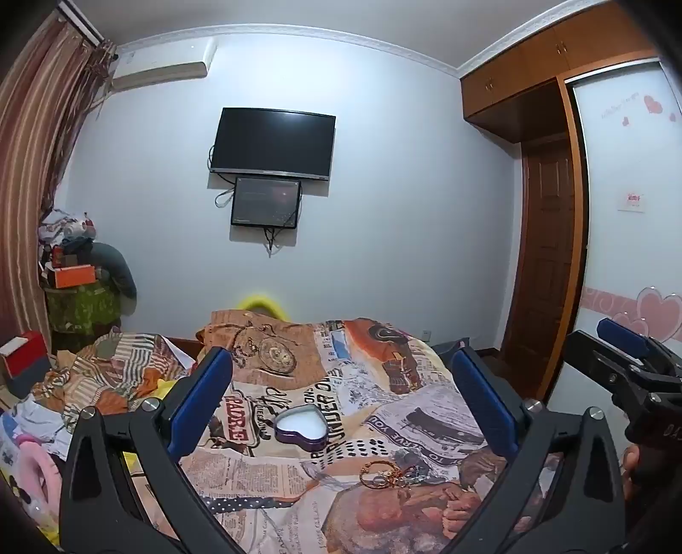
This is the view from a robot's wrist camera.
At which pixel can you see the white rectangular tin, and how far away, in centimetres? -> can't see any white rectangular tin
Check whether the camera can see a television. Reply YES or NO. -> YES
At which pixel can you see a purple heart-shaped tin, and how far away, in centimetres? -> x=301, y=427, 42 cm
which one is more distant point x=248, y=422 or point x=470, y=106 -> point x=470, y=106
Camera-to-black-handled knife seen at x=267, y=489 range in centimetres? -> not in view
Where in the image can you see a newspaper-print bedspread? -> x=409, y=409
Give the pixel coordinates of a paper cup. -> paper cup not visible
